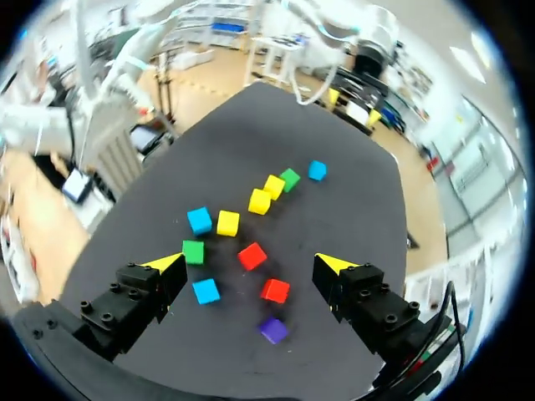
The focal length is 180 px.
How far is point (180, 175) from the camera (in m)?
0.318
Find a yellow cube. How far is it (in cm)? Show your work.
Pixel: (229, 219)
Endpoints: (226, 235), (229, 211)
Size in pixels = √((229 − 226)² + (235 − 211)²) = 24 px
Physical size ≈ 3.6 cm
Distance = focal length × physical size / size in pixels = 180 × 3.6 / 24 = 27.0 cm
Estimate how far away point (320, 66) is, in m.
3.047
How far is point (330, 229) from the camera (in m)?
0.330
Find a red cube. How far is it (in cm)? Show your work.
Pixel: (252, 256)
Endpoints: (242, 263), (261, 249)
Size in pixels = √((261 − 242)² + (263 − 249)²) = 24 px
Physical size ≈ 3.4 cm
Distance = focal length × physical size / size in pixels = 180 × 3.4 / 24 = 25.5 cm
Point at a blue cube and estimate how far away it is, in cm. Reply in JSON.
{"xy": [205, 288], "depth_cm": 20.3}
